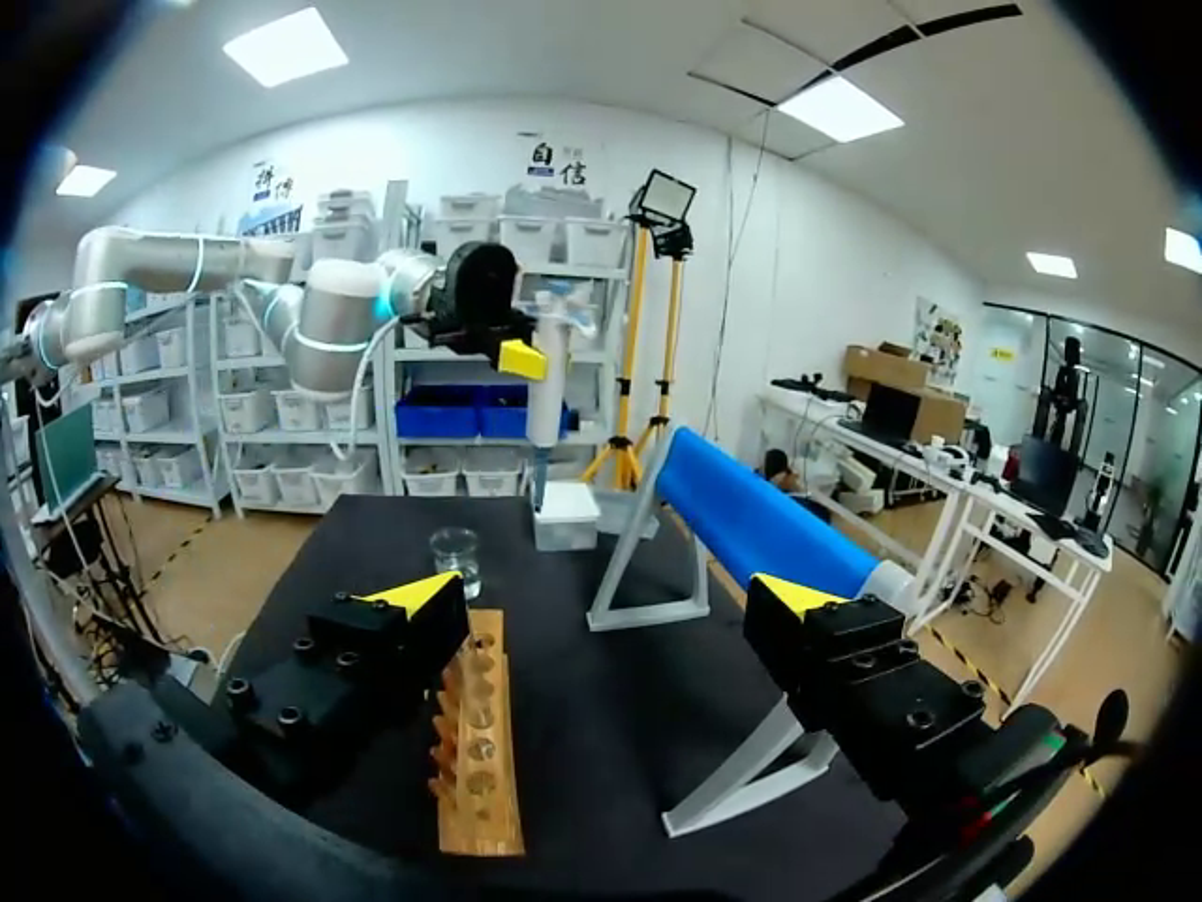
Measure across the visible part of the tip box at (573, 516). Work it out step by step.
Actual size ≈ 10.4 cm
Edge pixels: (534, 516), (600, 516)
Size in pixels = 600 - 534 = 66 px
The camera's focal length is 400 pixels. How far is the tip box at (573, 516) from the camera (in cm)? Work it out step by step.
Depth = focal length * actual size / size in pixels = 400 * 10.4 / 66 = 63.0 cm
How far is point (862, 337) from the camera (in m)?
2.907
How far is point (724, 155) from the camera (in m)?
2.188
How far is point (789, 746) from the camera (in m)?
0.279
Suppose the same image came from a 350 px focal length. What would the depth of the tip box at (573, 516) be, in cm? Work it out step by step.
Depth = focal length * actual size / size in pixels = 350 * 10.4 / 66 = 55.2 cm
